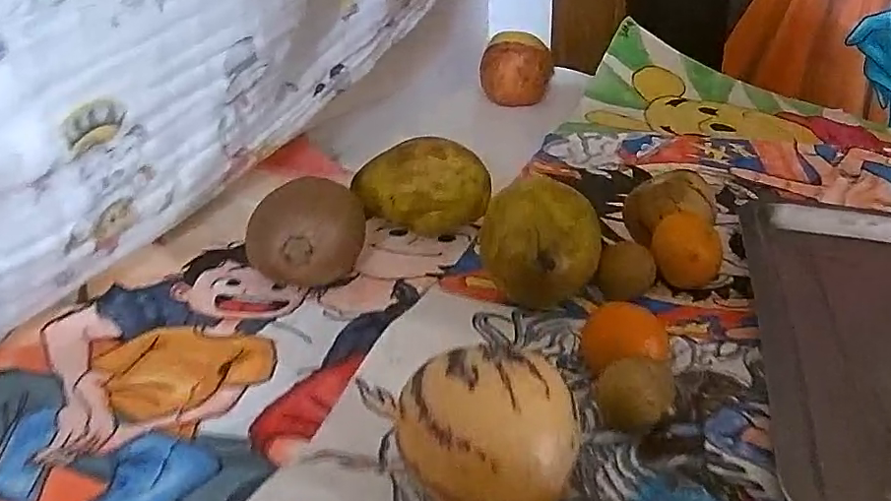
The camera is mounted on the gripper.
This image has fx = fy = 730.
Q: Picture this frame reflected across its horizontal center line. On which side of the yellow fruit at pixel [542, 227], left or right, does the kiwi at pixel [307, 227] land?
a. left
b. right
A: a. left
Q: If the arm carries something sideways from the yellow fruit at pixel [542, 227] to the kiwi, which direction does it move across the picture, right or left?
a. right
b. left
A: b. left
Q: If a depth image from this camera shows near things brighter, would the yellow fruit at pixel [542, 227] appear brighter than the apple?
a. yes
b. no
A: a. yes
Q: Reading the picture as a north-up map, is the kiwi further south than the apple?
a. no
b. yes
A: b. yes
Q: Reading the image line by line, starting at the top like a page of text, which of the apple or the yellow fruit at pixel [542, 227] comes earlier?
a. the apple
b. the yellow fruit
A: a. the apple
Q: Suppose a depth-based mist overlay is applied to the picture. Which of the kiwi or the apple would be hidden less by the mist?
a. the kiwi
b. the apple
A: a. the kiwi
